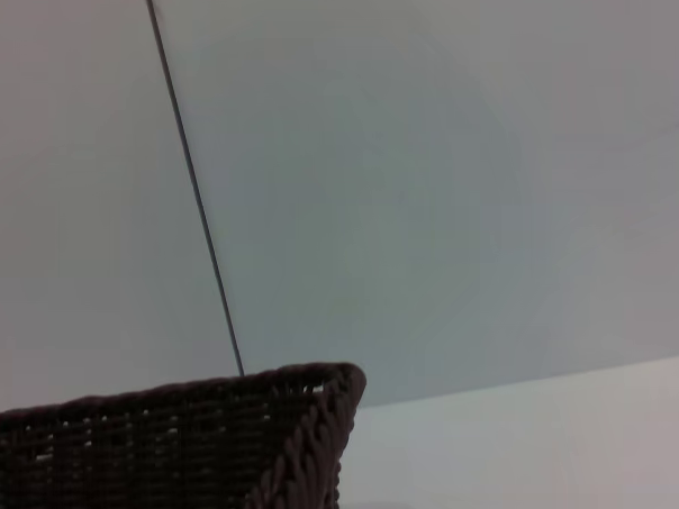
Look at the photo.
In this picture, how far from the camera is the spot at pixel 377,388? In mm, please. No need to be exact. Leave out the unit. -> 585
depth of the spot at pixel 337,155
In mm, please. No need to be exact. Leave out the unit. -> 504
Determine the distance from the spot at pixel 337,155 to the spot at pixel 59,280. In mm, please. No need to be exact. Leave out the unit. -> 224
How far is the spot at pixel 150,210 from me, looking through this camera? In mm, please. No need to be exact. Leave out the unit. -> 515
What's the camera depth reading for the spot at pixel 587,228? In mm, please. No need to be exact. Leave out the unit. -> 498
